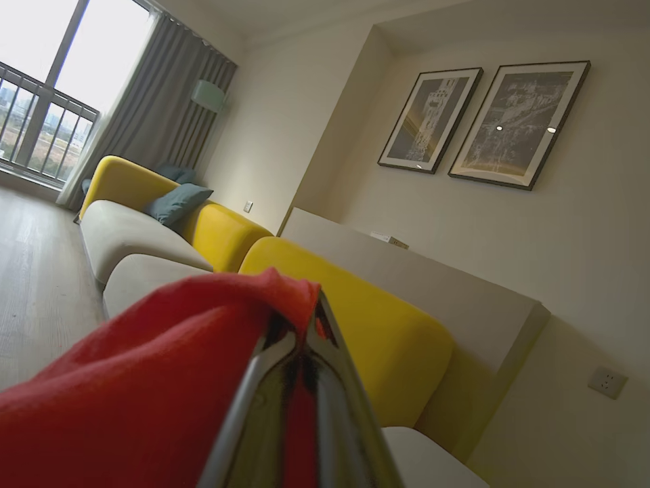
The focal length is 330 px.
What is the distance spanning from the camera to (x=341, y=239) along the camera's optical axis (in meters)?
1.677

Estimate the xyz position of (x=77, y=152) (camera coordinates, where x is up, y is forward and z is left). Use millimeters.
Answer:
(880, 2989, 2364)

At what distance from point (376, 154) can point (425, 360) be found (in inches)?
59.45

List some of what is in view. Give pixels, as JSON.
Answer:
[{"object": "red garment", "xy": [137, 400]}]

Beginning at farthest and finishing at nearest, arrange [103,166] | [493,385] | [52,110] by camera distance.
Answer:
[52,110], [103,166], [493,385]

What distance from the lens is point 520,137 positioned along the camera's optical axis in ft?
5.314

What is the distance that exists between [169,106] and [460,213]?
286.3 centimetres

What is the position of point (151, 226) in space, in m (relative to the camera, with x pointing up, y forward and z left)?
(0.113, 2.022, 1.091)

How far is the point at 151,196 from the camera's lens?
2.478m

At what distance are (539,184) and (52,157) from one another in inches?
147.77

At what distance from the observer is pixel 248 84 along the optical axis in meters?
3.192

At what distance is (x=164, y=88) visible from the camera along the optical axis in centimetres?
306.7

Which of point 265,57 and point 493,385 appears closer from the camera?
point 493,385

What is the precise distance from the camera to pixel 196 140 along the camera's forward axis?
338.0 centimetres

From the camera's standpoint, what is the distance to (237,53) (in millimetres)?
3363

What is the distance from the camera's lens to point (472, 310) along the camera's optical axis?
1173 mm

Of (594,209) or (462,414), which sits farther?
(594,209)

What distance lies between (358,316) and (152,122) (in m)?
2.985
